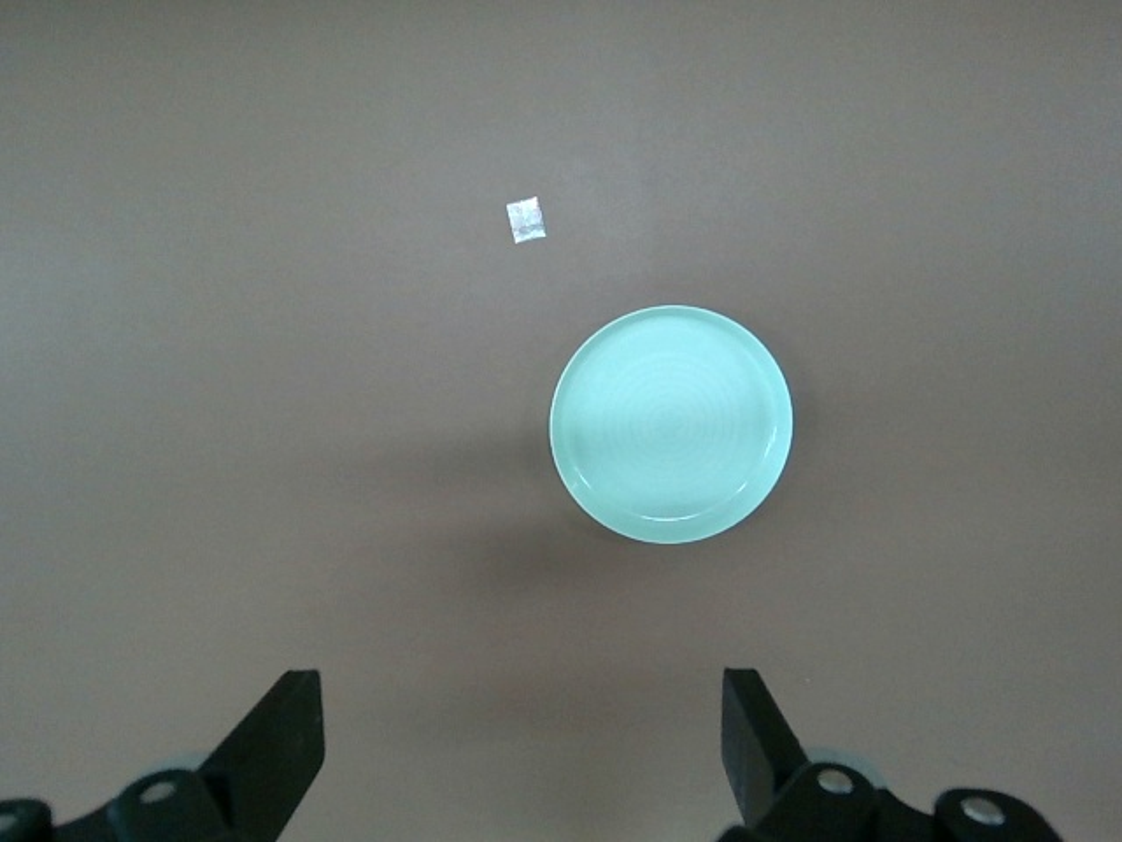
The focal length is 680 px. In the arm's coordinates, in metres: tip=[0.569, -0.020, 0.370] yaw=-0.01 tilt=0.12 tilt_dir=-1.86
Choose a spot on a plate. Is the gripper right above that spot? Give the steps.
Plate: at (672, 420)
Where the gripper would land: (569, 410)
Error right in the picture ≈ 0.080 m
Error up in the picture ≈ -0.009 m
Picture right, in the arm's axes = (cos(yaw), sin(yaw)) = (cos(-0.01), sin(-0.01)) = (1.000, -0.010)
Picture up, in the arm's axes = (-sin(yaw), cos(yaw)) = (0.010, 1.000)
Move = error right × picture right + error up × picture up = 0.080 × (1.000, -0.010) + (-0.009) × (0.010, 1.000) = (0.080, -0.010) m
Target = tip + move = (0.569, -0.020) + (0.080, -0.010) = (0.649, -0.030) m
Length of the move = √(0.080² + (-0.010)²) = 0.081 m
Lined up (within 0.02 m)? 0.081 ≥ 0.02, so no
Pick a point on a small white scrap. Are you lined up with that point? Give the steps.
Small white scrap: at (528, 227)
Where the gripper would land: (569, 410)
Error right in the picture ≈ -0.027 m
Error up in the picture ≈ 0.138 m
Picture right, in the arm's axes = (cos(yaw), sin(yaw)) = (cos(-0.01), sin(-0.01)) = (1.000, -0.010)
Picture up, in the arm's axes = (-sin(yaw), cos(yaw)) = (0.010, 1.000)
Move = error right × picture right + error up × picture up = -0.027 × (1.000, -0.010) + 0.138 × (0.010, 1.000) = (-0.026, 0.138) m
Target = tip + move = (0.569, -0.020) + (-0.026, 0.138) = (0.543, 0.118) m
Length of the move = √((-0.026)² + 0.138²) = 0.140 m
Lined up (within 0.02 m)? 0.140 ≥ 0.02, so no
